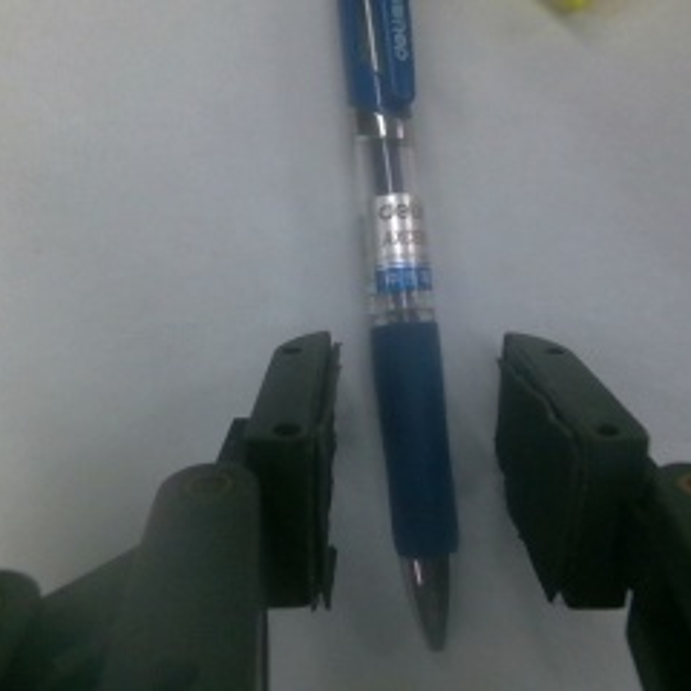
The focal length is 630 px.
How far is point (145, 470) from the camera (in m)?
0.114
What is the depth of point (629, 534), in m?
0.068
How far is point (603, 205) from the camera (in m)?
0.116
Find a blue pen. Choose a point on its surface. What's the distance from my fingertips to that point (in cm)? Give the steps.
Where the fingertips would meet: pixel (411, 381), depth ~ 11.2 cm
Blue pen: pixel (378, 35), depth ~ 10.7 cm
Ahead = object depth - fingertip depth = 10.7 - 11.2 = -0.5 cm
Right of the fingertips ~ -0.6 cm
Down from the fingertips ~ -5.9 cm
Total distance = sqrt(ahead**2 + right**2 + down**2) = sqrt((-0.5)**2 + (-0.6)**2 + (-5.9)**2) = 6.0 cm
